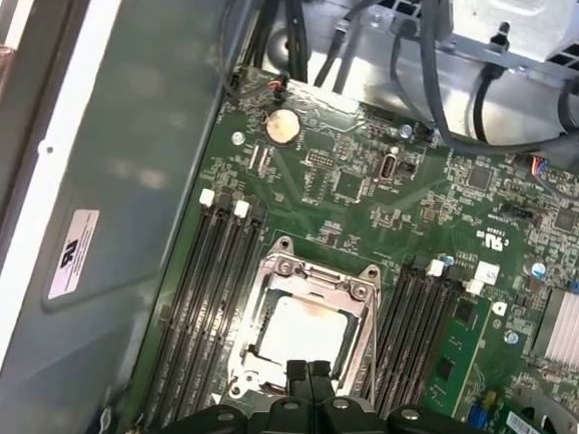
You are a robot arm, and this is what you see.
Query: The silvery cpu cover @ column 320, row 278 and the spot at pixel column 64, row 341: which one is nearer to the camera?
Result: the spot at pixel column 64, row 341
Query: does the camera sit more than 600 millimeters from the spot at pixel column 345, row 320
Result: nope
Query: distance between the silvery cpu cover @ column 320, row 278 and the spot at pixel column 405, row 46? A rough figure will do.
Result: approx. 158 millimeters
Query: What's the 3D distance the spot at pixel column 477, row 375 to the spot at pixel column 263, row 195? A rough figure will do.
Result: approx. 169 millimeters
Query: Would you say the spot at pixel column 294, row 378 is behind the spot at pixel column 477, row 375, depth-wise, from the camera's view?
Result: nope
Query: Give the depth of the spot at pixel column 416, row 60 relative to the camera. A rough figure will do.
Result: approx. 256 millimeters
